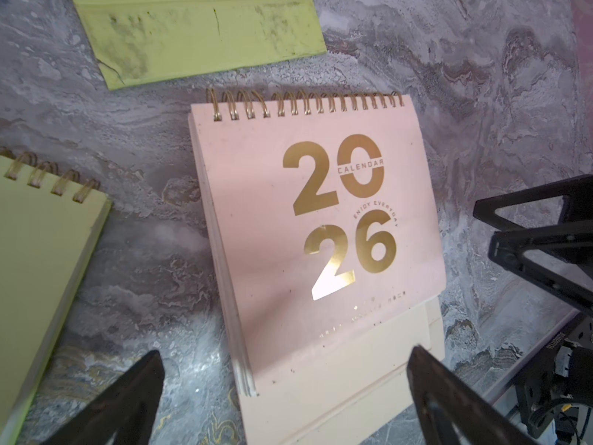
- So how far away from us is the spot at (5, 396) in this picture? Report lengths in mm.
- Roughly 101 millimeters
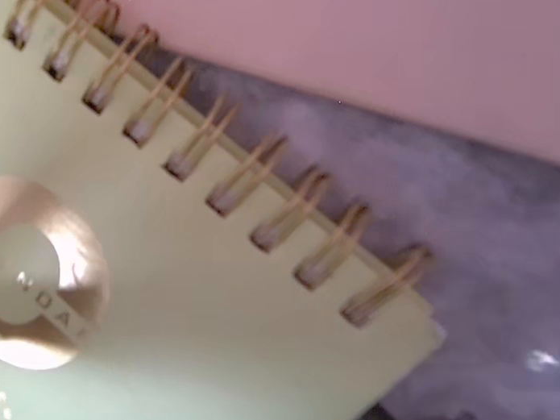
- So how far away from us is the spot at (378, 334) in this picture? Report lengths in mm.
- Roughly 97 millimeters
